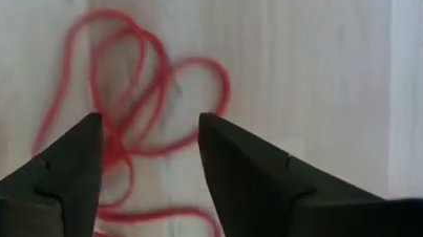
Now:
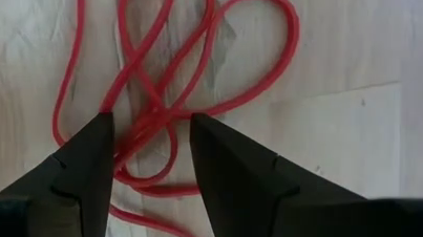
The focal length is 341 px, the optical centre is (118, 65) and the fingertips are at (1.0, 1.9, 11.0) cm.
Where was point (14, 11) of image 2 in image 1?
[7, 61]
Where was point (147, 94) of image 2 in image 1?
[110, 135]
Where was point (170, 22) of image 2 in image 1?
[132, 78]
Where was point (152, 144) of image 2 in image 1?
[113, 177]
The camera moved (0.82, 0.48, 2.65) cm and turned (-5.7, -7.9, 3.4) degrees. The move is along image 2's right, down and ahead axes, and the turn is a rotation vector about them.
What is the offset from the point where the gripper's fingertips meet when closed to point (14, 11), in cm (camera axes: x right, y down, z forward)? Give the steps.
In image 1: (7, 61)
Lens distortion: small
Without the rotation = (7, 61) rotated by (5.7, 7.9, -3.4) degrees = (56, 33)
Shift in x = 56 − 14 = 42 px
Pixels from centre = 56 − 118 = -62 px
Depth = (focal length × move right − pixels from centre × move ahead) / shift = (341 × 0.82 − (-62) × 2.65) / 42 = (279.62 − (-164.3)) / 42 = 443.92 / 42 = 10.6 cm
Right of the camera = (x − centre x) × depth / focal length = (14 − 118) × 10.6 / 341 = -3.2 cm
Down from the camera = (y − centre y) × depth / focal length = (11 − 65) × 10.6 / 341 = -1.7 cm
Offset = (right, down, depth) − fingertips = (-3.2, -1.7, 10.6) − (1.0, 1.9, 11.0) = (-4.2, -3.6, -0.4) cm
If I closed now, would that point be between the fingertips? no
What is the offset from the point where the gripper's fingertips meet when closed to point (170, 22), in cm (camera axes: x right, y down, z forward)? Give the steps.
In image 1: (132, 78)
Lens distortion: small
Without the rotation = (132, 78) rotated by (5.7, 7.9, -3.4) degrees = (179, 42)
Shift in y = 42 − 22 = 20 px
Pixels from centre = 42 − 65 = -23 px
Depth = (focal length × move down − pixels from centre × move ahead) / shift = (341 × 0.48 − (-23) × 2.65) / 20 = (163.68 − (-60.95)) / 20 = 224.63 / 20 = 11.2 cm
Right of the camera = (x − centre x) × depth / focal length = (170 − 118) × 11.2 / 341 = 1.7 cm
Down from the camera = (y − centre y) × depth / focal length = (22 − 65) × 11.2 / 341 = -1.4 cm
Offset = (right, down, depth) − fingertips = (1.7, -1.4, 11.2) − (1.0, 1.9, 11.0) = (0.7, -3.3, 0.2) cm
If I closed now, would that point be between the fingertips? no
